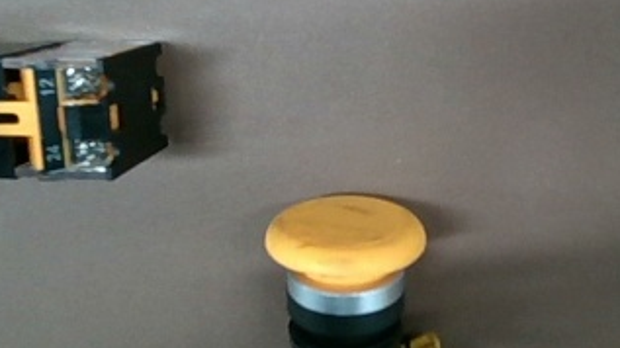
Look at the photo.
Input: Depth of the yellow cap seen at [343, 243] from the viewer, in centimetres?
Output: 17.7
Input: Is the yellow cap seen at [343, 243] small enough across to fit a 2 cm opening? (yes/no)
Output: no
